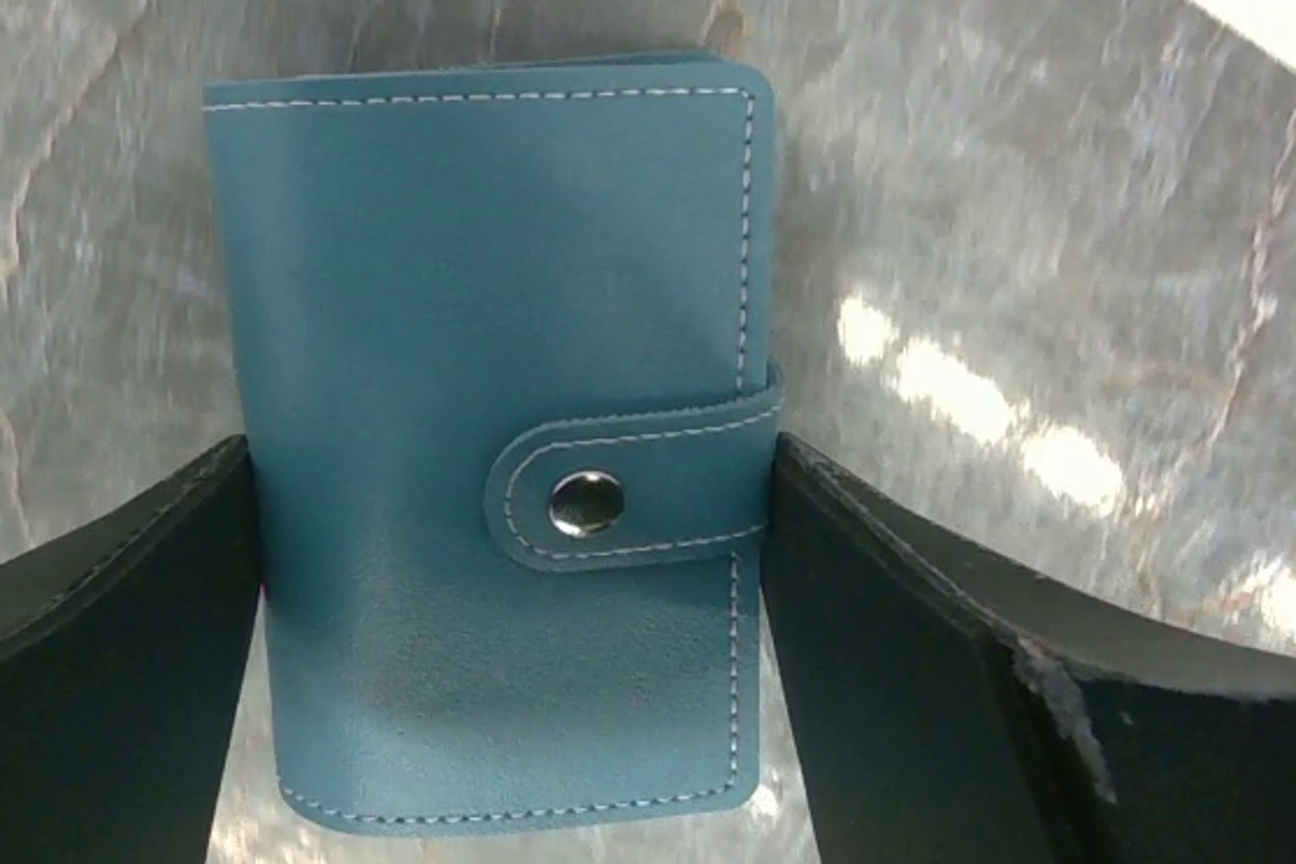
* **length (the card holder) (cm):** 10.3
* **width across the card holder (cm):** 6.8
